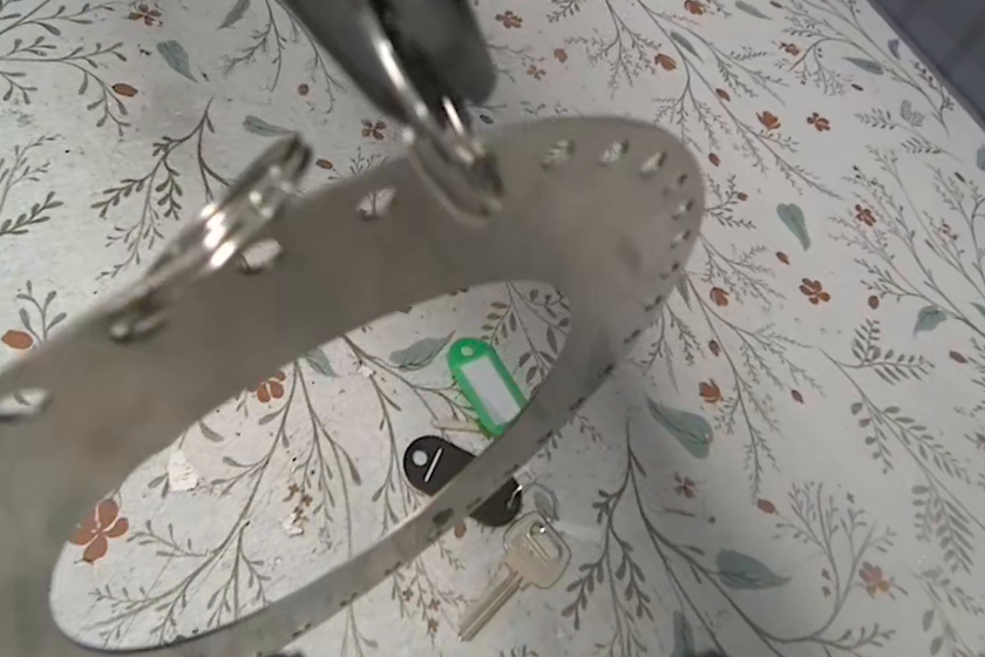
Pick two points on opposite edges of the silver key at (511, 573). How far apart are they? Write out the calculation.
True size ≈ 4.7 cm
Edges: (460, 620), (556, 534)
Size in pixels = √((556 − 460)² + (620 − 534)²) = 129 px
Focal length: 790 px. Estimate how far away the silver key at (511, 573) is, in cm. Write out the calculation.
Distance = focal length × true size / size in pixels = 790 × 4.7 / 129 = 28.8 cm
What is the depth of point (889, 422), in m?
0.39
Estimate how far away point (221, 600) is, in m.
0.26
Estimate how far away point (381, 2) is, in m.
0.07
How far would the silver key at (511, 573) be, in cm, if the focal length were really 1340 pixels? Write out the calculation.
Distance = focal length × true size / size in pixels = 1340 × 4.7 / 129 = 48.8 cm
